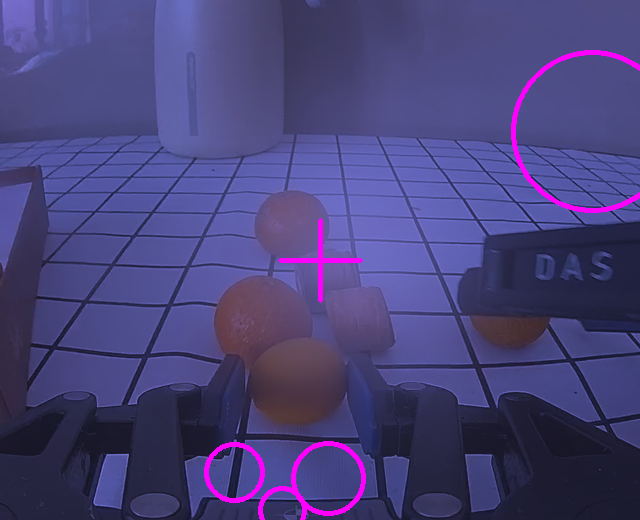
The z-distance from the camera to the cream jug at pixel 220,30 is 40 centimeters.
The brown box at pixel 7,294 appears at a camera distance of 16 centimeters.
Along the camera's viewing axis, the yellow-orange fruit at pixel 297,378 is 14 centimeters out.
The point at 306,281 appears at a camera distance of 22 centimeters.
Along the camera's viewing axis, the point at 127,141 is 52 centimeters out.
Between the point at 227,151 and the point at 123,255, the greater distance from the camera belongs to the point at 227,151.
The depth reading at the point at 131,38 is 52 centimeters.
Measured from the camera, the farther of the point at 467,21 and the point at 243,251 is the point at 467,21.
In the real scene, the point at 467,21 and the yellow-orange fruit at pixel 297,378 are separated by 53 centimeters, point to point.
